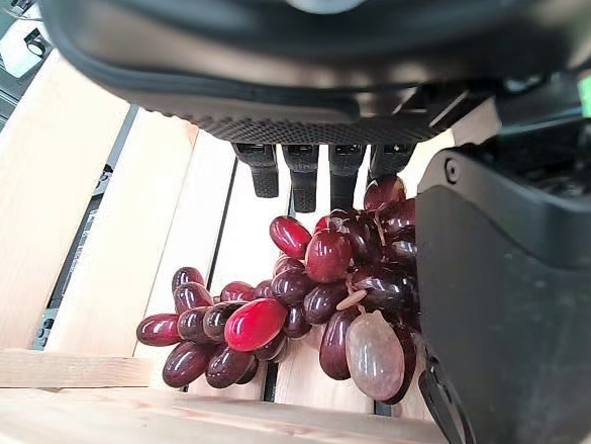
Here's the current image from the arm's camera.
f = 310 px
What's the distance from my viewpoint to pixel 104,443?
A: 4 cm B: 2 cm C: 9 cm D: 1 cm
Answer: C
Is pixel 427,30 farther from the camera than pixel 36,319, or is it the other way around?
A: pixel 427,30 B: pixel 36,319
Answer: B
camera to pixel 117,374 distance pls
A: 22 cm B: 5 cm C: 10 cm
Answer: A
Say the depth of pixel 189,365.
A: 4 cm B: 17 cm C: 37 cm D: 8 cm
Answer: B
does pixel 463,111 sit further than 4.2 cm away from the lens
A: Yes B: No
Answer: A
